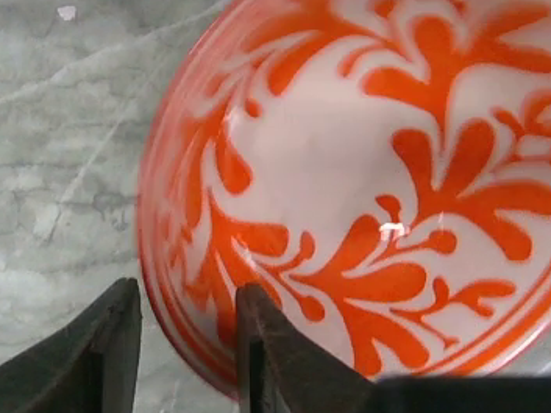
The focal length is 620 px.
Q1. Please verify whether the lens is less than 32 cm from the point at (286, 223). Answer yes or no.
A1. yes

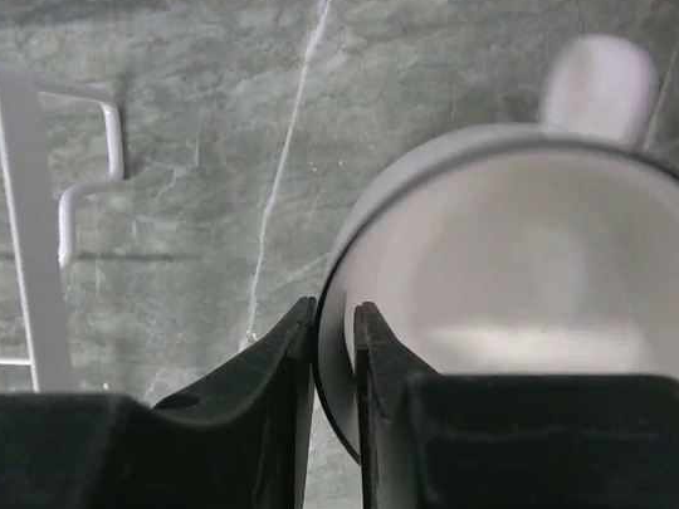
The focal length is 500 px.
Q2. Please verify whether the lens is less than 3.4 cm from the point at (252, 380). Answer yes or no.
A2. no

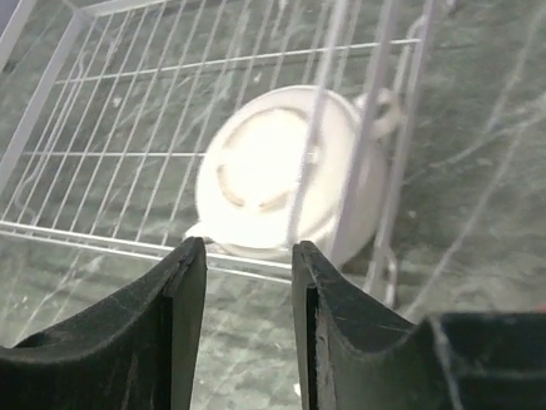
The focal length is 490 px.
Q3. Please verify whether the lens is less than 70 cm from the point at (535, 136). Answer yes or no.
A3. yes

